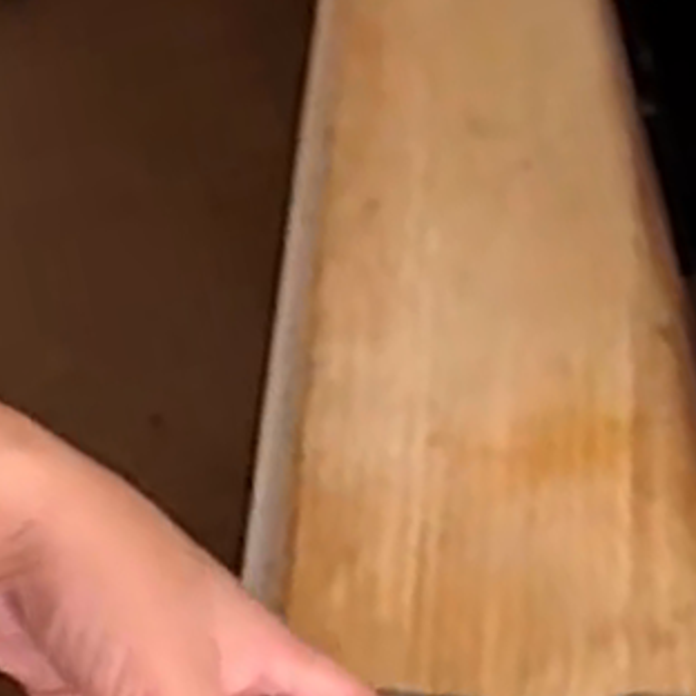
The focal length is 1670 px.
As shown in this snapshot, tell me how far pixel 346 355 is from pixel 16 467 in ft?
0.573

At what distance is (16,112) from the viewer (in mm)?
1455

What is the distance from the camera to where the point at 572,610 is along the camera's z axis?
0.558 metres

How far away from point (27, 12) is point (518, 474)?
101.5 cm

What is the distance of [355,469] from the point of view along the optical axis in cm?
56.9

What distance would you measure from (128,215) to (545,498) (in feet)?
2.955

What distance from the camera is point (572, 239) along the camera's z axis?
0.598 meters

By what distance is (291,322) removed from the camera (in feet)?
1.947

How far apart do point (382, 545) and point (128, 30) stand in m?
0.964

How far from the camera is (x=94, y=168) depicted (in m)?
1.435

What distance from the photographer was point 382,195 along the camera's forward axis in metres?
0.601

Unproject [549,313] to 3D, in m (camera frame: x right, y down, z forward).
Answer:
(0.071, -0.012, 0.591)

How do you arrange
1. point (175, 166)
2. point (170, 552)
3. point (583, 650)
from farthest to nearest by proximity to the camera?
point (175, 166) > point (583, 650) > point (170, 552)

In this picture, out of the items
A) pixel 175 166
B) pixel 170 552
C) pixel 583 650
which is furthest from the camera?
pixel 175 166

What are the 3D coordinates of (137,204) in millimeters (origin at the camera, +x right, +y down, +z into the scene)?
(-180, -123, 1418)

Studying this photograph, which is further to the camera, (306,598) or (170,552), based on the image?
(306,598)

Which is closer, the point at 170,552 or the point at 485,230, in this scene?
the point at 170,552

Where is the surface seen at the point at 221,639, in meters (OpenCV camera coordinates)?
(-0.034, 0.078, 0.462)

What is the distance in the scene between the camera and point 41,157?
1442mm

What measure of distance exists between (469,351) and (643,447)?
0.067m

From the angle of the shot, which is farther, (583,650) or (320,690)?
(583,650)

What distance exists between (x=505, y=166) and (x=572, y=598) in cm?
15.5

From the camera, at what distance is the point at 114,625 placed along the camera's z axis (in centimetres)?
44.0
